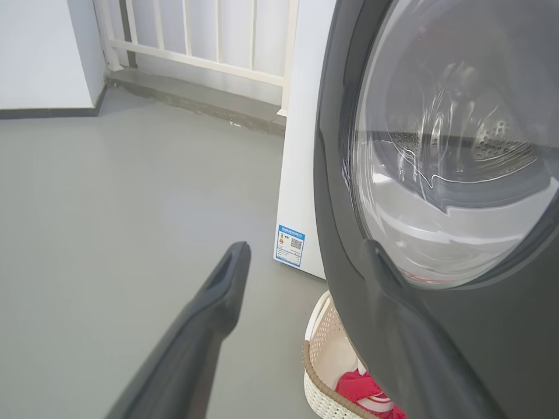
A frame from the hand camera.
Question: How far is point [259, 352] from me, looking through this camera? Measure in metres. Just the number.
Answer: 0.573

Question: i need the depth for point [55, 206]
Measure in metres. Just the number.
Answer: 0.880

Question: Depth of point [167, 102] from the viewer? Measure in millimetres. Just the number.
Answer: 1534

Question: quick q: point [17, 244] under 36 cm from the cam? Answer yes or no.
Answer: No.

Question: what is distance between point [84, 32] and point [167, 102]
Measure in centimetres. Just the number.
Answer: 45.5

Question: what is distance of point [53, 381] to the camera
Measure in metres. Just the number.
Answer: 0.508

